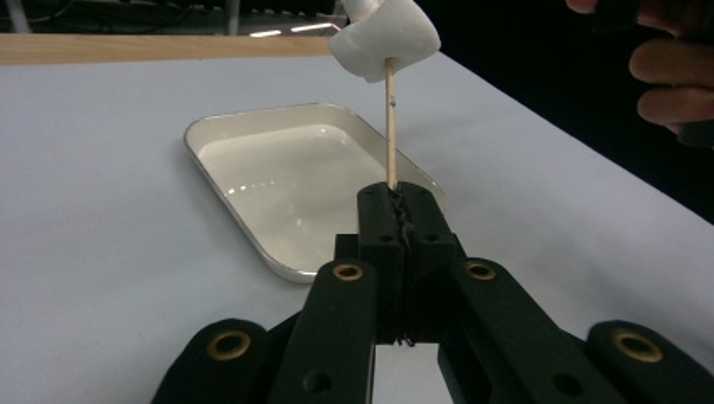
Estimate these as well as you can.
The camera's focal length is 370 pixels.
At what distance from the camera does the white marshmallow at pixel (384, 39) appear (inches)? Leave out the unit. 6.1
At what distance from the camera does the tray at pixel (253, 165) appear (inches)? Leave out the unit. 10.3
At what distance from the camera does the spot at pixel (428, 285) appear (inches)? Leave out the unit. 3.1
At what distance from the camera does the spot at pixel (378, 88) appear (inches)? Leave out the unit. 16.7
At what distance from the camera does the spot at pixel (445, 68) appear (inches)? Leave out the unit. 21.7
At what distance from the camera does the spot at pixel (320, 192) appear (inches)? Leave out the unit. 10.3
